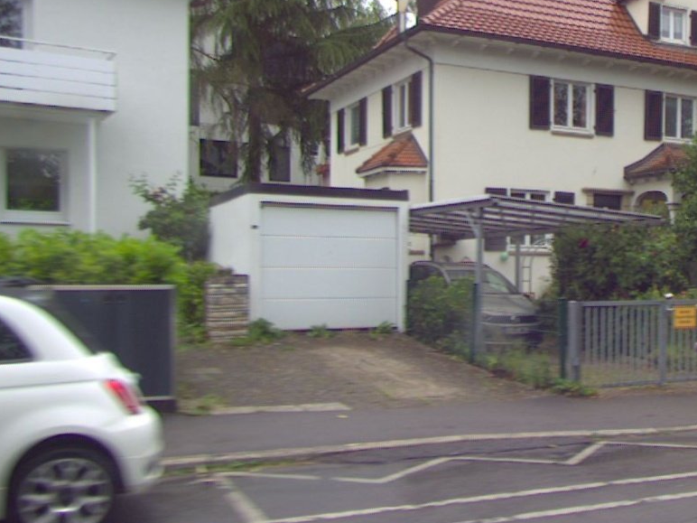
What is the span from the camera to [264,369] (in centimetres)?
1202

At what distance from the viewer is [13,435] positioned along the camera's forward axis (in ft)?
18.2

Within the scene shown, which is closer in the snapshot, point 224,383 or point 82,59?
point 224,383

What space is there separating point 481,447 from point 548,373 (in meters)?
3.55

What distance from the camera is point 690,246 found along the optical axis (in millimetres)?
19535

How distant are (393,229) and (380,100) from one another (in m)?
9.10

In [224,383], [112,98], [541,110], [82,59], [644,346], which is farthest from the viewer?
[541,110]

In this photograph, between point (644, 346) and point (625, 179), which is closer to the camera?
point (644, 346)

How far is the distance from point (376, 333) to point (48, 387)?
9645mm

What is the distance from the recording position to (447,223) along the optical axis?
19687mm

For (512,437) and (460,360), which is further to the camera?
(460,360)

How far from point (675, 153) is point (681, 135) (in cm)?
49

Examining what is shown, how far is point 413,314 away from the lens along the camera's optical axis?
1539cm

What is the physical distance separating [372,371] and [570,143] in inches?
503

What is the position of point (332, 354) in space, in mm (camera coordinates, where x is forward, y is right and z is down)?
(13224, -192, 1309)

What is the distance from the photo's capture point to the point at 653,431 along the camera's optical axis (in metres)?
8.94

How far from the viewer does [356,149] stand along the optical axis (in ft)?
86.4

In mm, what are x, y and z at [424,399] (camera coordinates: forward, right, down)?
(10343, 900, 1550)

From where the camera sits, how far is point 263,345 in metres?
13.9

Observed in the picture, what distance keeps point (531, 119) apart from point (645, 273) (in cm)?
869

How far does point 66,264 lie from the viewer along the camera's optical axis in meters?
10.2

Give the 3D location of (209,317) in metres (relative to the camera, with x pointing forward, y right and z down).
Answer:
(14.22, -2.06, 0.83)

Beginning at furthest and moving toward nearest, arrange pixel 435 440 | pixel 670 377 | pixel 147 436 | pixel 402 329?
1. pixel 402 329
2. pixel 670 377
3. pixel 435 440
4. pixel 147 436
